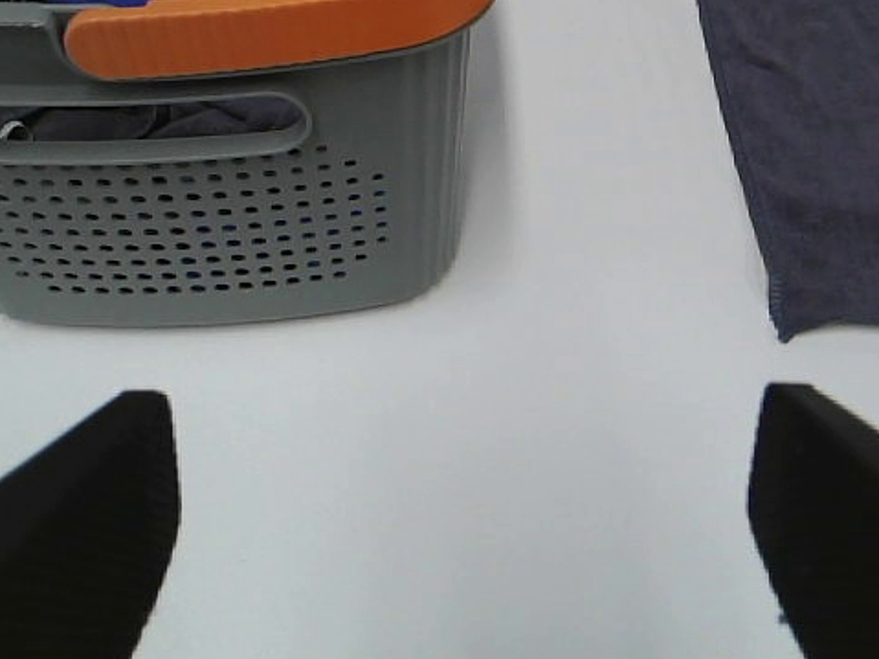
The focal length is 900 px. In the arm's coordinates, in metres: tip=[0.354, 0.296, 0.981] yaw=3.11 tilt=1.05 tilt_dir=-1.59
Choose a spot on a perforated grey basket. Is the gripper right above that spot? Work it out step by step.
Perforated grey basket: at (208, 210)
Where the gripper would land: below the picture
Error right in the picture ≈ -0.100 m
Error up in the picture ≈ 0.176 m
Picture right, in the arm's axes = (cos(yaw), sin(yaw)) = (cos(3.11), sin(3.11)) = (-1.000, 0.032)
Picture up, in the arm's axes = (-sin(yaw), cos(yaw)) = (-0.032, -1.000)
Move = error right * picture right + error up * picture up = -0.100 * (-1.000, 0.032) + 0.176 * (-0.032, -1.000) = (0.094, -0.179) m
New position = tip + move = (0.354, 0.296) + (0.094, -0.179) = (0.448, 0.117) m
Distance to move = sqrt(0.094^2 + (-0.179)^2) = 0.202 m
Lined up (within 0.02 m)? 0.202 >= 0.02, so no
